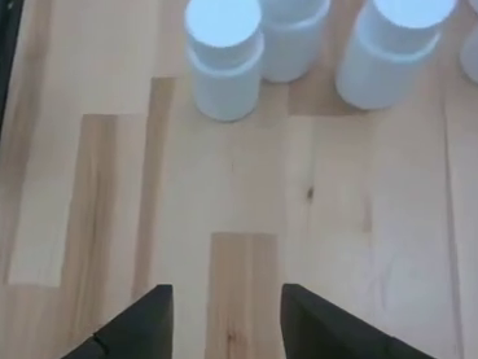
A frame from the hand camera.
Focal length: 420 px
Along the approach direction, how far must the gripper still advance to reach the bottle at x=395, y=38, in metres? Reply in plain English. In the pointing direction, the distance still to close between the jaws and the bottle at x=395, y=38 is 0.114 m.
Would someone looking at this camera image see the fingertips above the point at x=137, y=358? Yes.
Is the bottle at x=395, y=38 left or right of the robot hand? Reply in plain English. Horizontally, the bottle at x=395, y=38 is offset from the gripper to the right.
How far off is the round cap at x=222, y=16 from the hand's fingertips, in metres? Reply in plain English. The distance from the fingertips to the round cap at x=222, y=16 is 0.144 m.
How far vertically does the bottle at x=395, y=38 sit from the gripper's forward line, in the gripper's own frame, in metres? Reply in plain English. To line the gripper up with the bottle at x=395, y=38 in its own frame, it must move 0.070 m up.
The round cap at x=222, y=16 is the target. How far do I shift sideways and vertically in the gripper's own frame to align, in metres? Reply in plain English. In the gripper's frame, pointing the fingers straight at the round cap at x=222, y=16 calls for a shift of 0.004 m right and 0.079 m up.
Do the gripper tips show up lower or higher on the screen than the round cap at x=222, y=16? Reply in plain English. In the photo, the gripper tips appear lower than the round cap at x=222, y=16.
